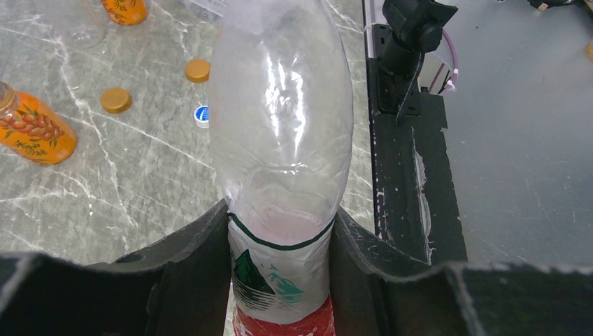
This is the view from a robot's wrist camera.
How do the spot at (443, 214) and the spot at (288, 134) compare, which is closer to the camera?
the spot at (288, 134)
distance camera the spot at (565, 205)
44.1 centimetres
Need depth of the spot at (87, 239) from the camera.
35.8 centimetres
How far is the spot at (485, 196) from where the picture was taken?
43.3 centimetres
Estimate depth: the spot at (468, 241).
40.1 centimetres
